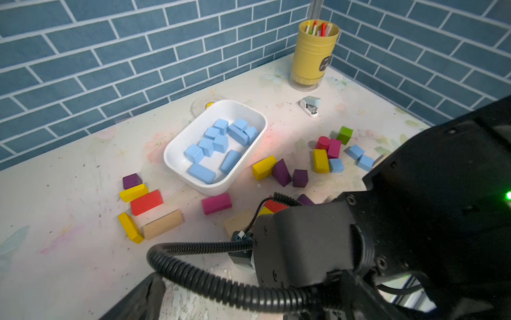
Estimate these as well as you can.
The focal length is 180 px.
<question>What's the remaining forward stroke to the blue block seen at (231, 158)?
(A) 343mm
(B) 749mm
(C) 1635mm</question>
<answer>(A)</answer>
<question>If you want to line up with the yellow rectangular brick seen at (139, 190), is it a left or a right move?
(A) right
(B) left</question>
<answer>(B)</answer>
<question>Still short of the yellow rectangular brick seen at (139, 190) after the jaws advance 110mm straight ahead?
(A) Yes
(B) No</question>
<answer>(A)</answer>
<question>quick check: the blue block seen at (231, 158) left or right of the tool tip
(A) left
(B) right</question>
<answer>(A)</answer>
